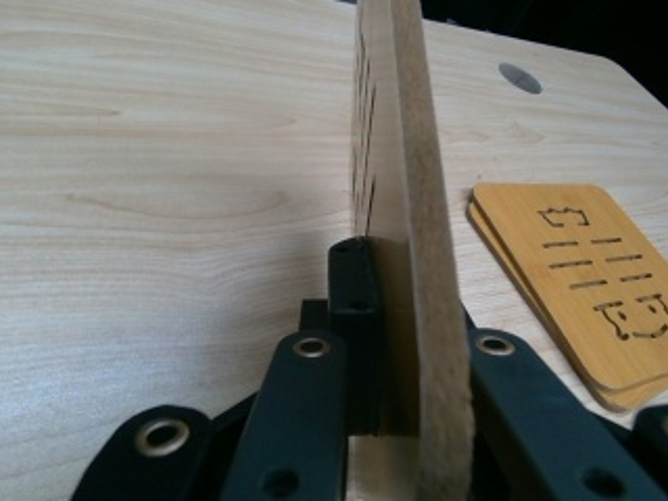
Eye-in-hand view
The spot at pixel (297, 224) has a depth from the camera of 0.226 meters.
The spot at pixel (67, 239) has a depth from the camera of 0.177 meters.
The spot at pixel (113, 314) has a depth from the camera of 0.166 meters.
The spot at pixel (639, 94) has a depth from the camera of 0.555 meters.
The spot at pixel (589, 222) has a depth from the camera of 0.311 meters.
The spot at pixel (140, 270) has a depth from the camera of 0.180 meters.
